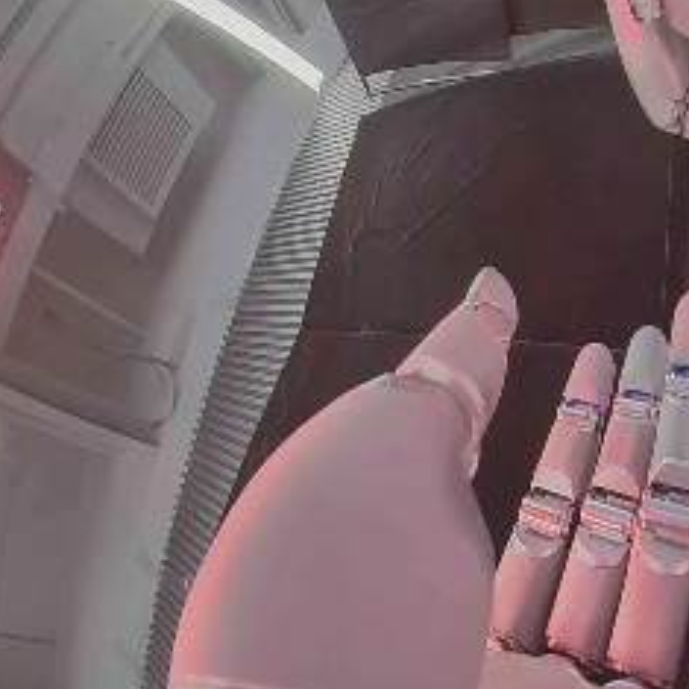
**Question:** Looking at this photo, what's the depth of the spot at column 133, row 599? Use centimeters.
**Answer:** 151.9 centimeters

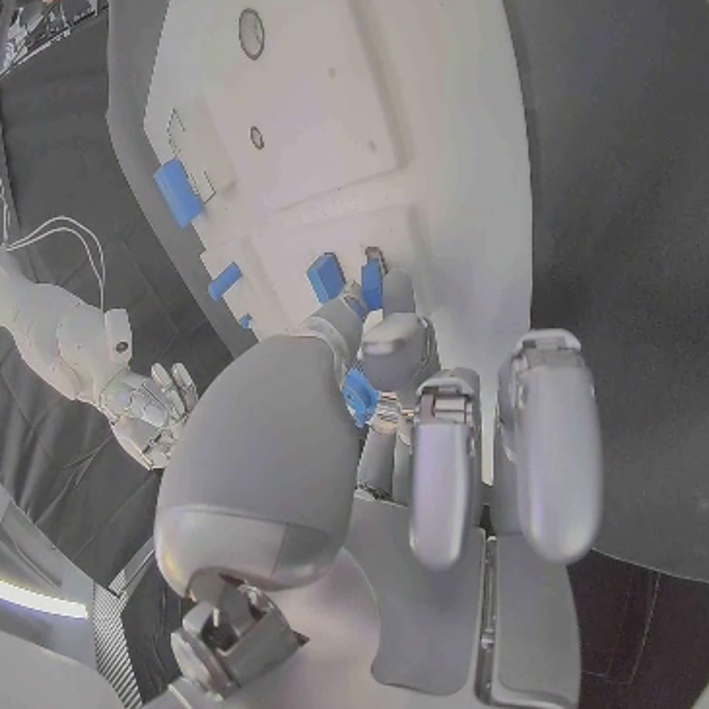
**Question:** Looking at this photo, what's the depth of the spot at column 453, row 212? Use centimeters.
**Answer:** 10.0 centimeters

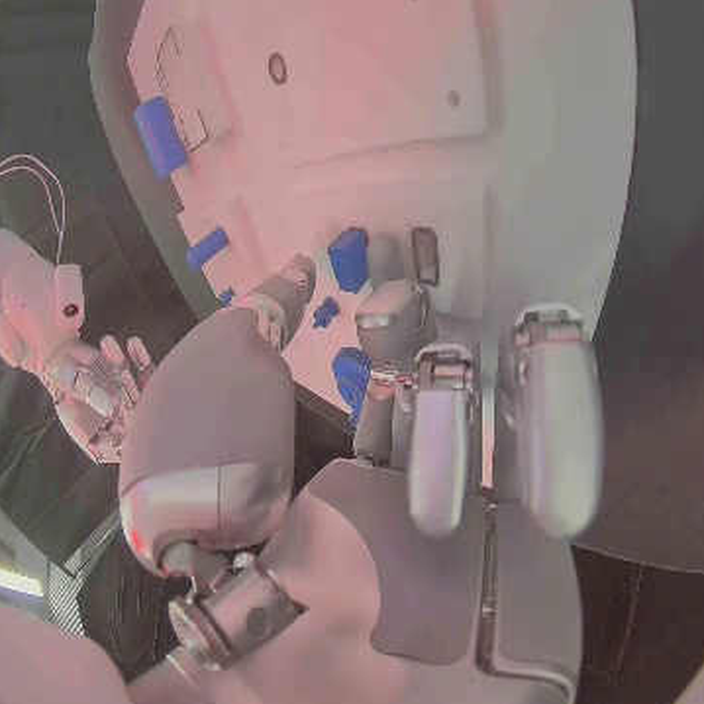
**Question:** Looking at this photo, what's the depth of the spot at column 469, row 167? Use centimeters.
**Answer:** 8.1 centimeters

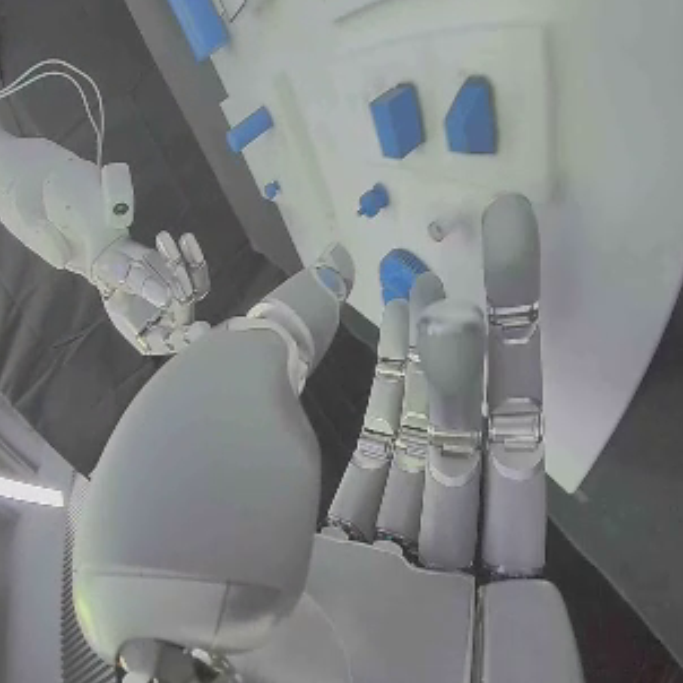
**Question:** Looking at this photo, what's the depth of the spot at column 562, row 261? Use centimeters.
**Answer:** 10.7 centimeters

